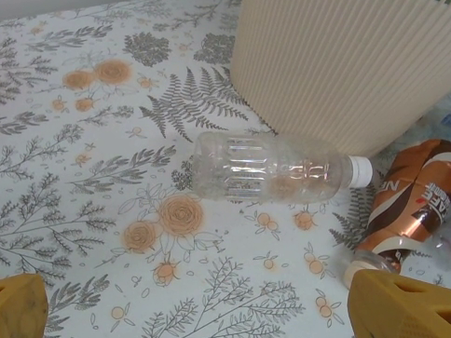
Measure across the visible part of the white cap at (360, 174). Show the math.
Real size: about 2.9 cm
Endpoints: (360, 156), (360, 187)
Size in the image = 187 - 156 = 31 px
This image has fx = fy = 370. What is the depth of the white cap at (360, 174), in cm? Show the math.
Distance = focal length * real size / size in the image = 370 * 2.9 / 31 = 34.6 cm
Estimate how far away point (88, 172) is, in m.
0.35
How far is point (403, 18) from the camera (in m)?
0.24
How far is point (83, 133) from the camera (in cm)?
37.4
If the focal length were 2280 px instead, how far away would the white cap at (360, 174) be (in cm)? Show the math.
Distance = focal length * real size / size in the image = 2280 * 2.9 / 31 = 213.3 cm
